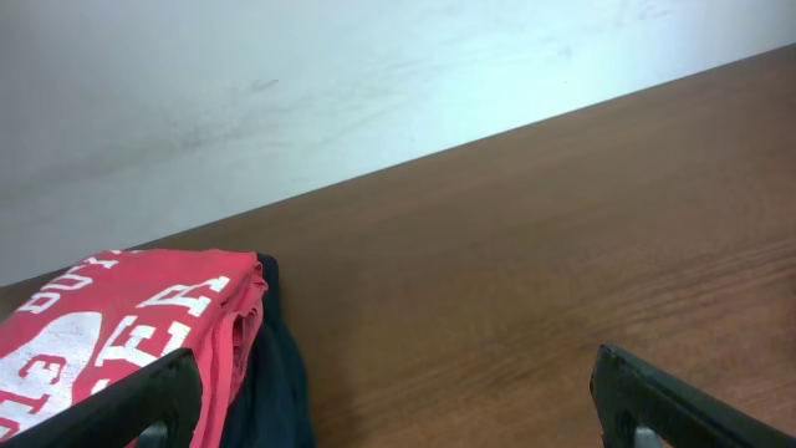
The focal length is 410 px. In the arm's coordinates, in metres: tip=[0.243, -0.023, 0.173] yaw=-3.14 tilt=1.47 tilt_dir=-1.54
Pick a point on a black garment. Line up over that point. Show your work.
Black garment: pixel (266, 422)
Going straight down, the gripper lands: below the picture
Offset right in the picture ≈ -0.113 m
Offset up in the picture ≈ 0.082 m
Picture right, in the arm's axes = (cos(yaw), sin(yaw)) = (cos(-3.14), sin(-3.14)) = (-1.000, -0.002)
Picture up, in the arm's axes = (-sin(yaw), cos(yaw)) = (0.002, -1.000)
Move = offset right × picture right + offset up × picture up = -0.113 × (-1.000, -0.002) + 0.082 × (0.002, -1.000) = (0.113, -0.082) m
Target = tip + move = (0.243, -0.023) + (0.113, -0.082) = (0.356, -0.105) m
Length of the move = √(0.113² + (-0.082)²) = 0.140 m
Already lined up (within 0.02 m)? 0.140 ≥ 0.02, so no
